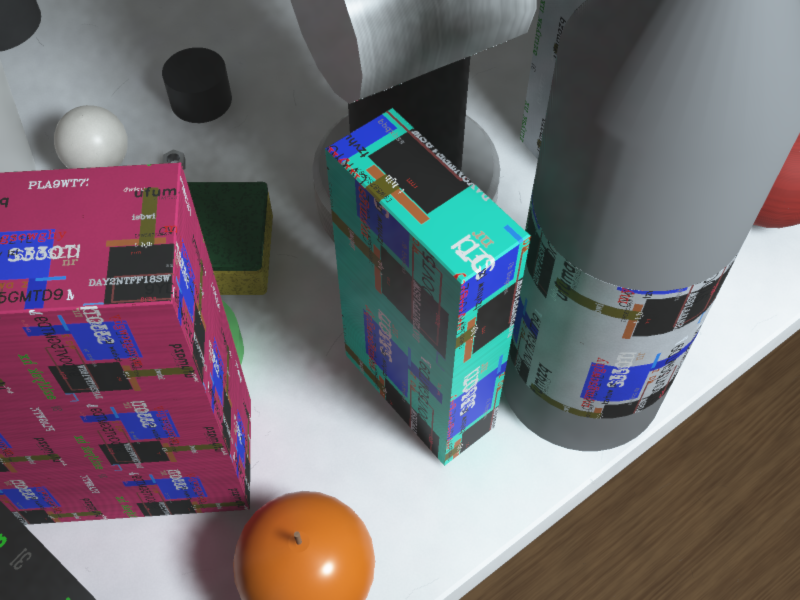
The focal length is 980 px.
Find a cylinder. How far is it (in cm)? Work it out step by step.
Pixel: (197, 85)
Endpoints: (188, 48), (206, 121)
Apparent size = √((206 - 188)² + (121 - 48)²) = 75 px
Real size ≈ 4.8 cm
Depth = focal length × real size / apparent size = 980 × 4.8 / 75 = 62.7 cm
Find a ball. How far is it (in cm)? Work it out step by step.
Pixel: (90, 138)
Endpoints: (54, 138), (126, 134)
Apparent size = √((126 - 54)² + (138 - 134)²) = 72 px
Real size ≈ 4.2 cm
Depth = focal length × real size / apparent size = 980 × 4.2 / 72 = 57.2 cm
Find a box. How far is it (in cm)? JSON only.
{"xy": [423, 281], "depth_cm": 38.9}
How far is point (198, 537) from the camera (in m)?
0.488
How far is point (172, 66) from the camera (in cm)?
62.1
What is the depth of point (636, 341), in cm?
41.3
